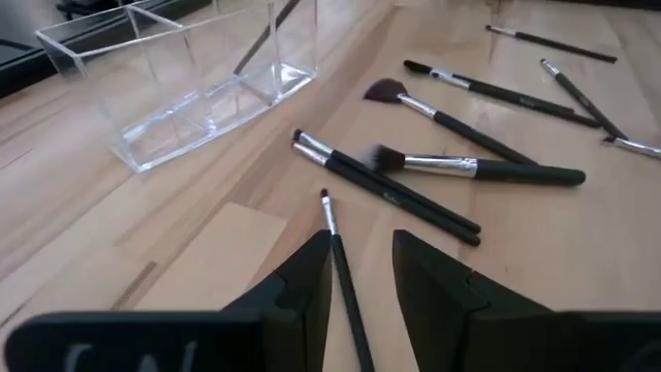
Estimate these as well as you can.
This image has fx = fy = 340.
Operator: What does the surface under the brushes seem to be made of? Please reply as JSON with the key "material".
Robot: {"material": "wood"}
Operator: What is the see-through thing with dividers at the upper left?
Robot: It is a clear open-topped organizer with separate compartments.
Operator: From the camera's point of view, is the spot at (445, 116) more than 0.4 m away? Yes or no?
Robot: No.
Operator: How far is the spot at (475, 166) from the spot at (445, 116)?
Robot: 0.062 m.
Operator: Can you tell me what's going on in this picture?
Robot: A black two-fingered gripper is held over a wooden surface scattered with dark-handled brushes, with a clear divided holder off to the left.
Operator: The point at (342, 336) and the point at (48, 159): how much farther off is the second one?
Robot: 0.085 m.
